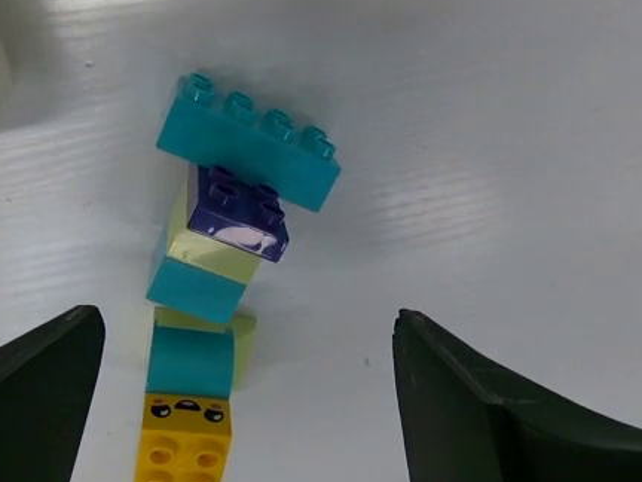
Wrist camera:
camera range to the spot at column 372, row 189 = 9.9 inches.
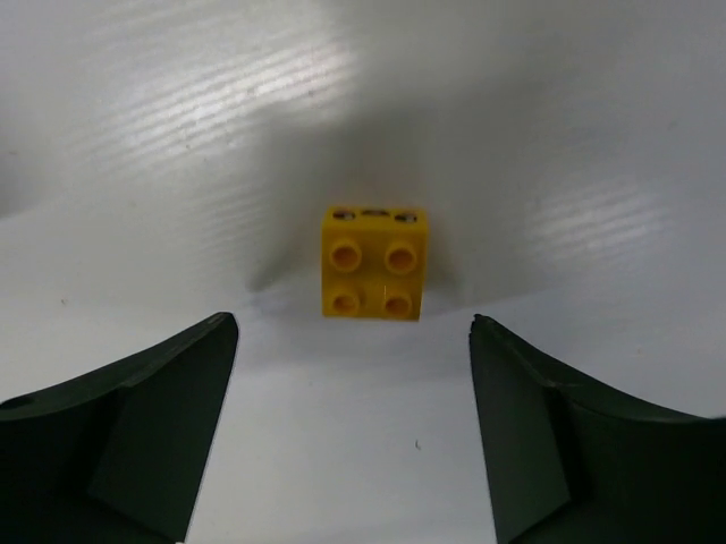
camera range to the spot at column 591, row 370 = 6.8 inches.
